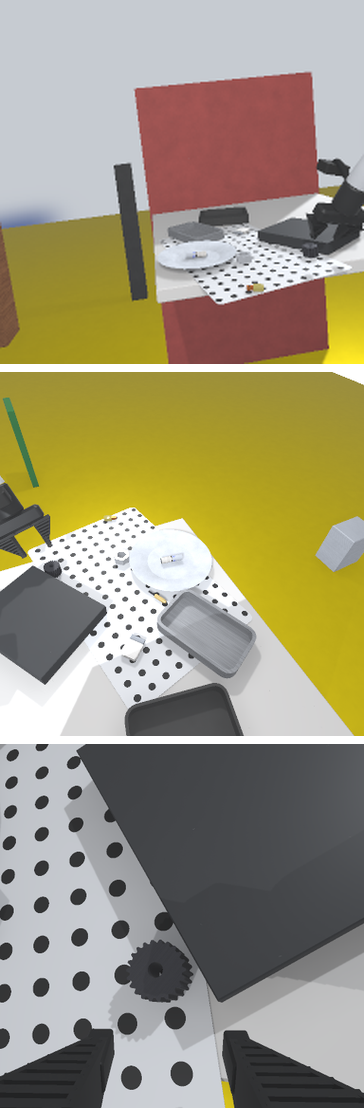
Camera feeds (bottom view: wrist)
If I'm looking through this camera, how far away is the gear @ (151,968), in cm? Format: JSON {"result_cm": 16.8}
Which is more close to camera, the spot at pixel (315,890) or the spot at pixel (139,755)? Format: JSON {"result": "spot at pixel (315,890)"}
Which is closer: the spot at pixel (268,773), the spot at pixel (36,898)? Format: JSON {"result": "spot at pixel (268,773)"}
